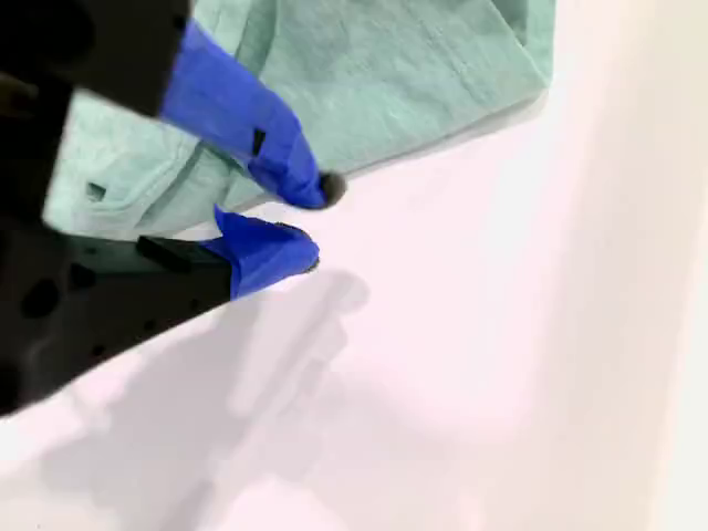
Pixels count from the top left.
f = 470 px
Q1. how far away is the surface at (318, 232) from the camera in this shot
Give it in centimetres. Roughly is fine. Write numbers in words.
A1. nineteen centimetres

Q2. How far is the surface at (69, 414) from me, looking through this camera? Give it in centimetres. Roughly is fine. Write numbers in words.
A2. twenty centimetres

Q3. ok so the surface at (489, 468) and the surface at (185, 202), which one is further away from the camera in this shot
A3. the surface at (185, 202)

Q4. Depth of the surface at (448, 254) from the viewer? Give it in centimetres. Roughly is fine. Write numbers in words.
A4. eighteen centimetres

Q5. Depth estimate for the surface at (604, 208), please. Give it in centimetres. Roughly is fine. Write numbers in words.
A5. seventeen centimetres

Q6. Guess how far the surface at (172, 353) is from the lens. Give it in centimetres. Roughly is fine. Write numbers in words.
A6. nineteen centimetres

